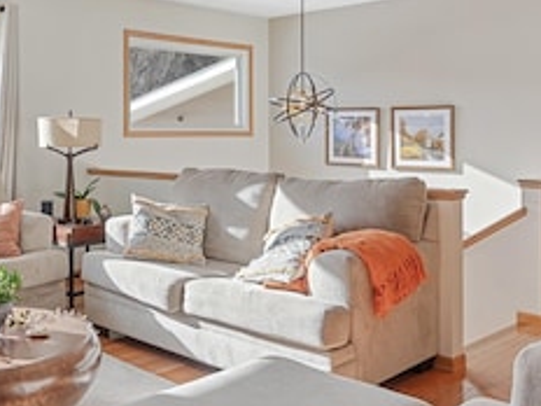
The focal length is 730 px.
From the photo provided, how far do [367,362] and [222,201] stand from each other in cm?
137

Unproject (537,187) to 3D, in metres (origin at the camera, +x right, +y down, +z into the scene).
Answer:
(1.59, -0.12, 4.97)

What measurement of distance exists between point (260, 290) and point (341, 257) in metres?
0.43

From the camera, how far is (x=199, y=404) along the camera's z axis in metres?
2.15

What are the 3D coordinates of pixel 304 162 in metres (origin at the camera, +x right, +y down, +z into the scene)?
(0.29, -0.42, 7.43)

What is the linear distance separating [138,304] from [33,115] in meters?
1.97

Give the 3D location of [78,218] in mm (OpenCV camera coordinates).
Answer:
(-1361, 110, 5035)

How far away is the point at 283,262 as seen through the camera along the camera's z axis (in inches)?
146

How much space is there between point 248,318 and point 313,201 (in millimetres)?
881

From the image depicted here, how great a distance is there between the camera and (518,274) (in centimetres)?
501

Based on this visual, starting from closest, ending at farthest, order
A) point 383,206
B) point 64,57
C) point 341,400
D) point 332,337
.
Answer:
point 341,400 < point 332,337 < point 383,206 < point 64,57

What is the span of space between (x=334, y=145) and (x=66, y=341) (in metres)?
4.70

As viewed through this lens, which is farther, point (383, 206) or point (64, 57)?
point (64, 57)

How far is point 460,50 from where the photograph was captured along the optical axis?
6.38 metres

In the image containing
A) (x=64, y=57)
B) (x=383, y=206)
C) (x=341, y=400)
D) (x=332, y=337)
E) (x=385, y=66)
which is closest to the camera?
(x=341, y=400)

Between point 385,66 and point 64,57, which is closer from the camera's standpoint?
point 64,57

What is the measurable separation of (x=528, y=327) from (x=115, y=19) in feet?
12.2

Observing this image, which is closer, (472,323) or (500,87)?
(472,323)

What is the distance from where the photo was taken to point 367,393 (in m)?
2.36

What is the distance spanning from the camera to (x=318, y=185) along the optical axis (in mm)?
4267

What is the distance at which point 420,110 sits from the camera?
663cm

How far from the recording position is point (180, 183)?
15.7 feet

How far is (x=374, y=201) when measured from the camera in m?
4.01
